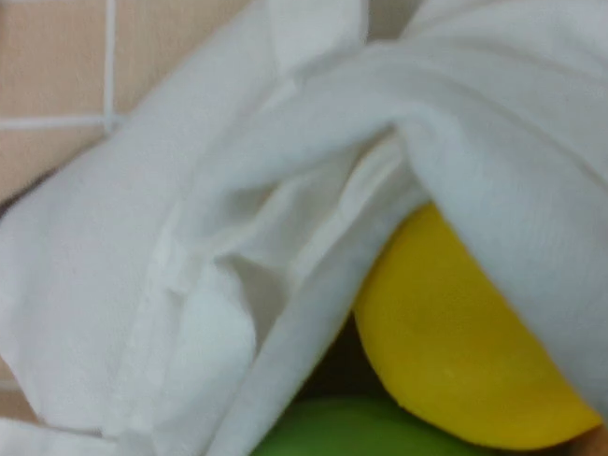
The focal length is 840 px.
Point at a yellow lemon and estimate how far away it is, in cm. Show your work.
Location: (468, 372)
Opposite edges: (379, 257), (528, 449)
Apparent span = sqrt((528 - 379)^2 + (449 - 257)^2) = 243 px
Physical span ≈ 4.8 cm
Depth = focal length * physical span / apparent span = 840 * 4.8 / 243 = 16.6 cm
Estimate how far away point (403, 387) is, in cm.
16.7
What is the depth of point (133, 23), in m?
0.24
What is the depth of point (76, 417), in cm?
22.0
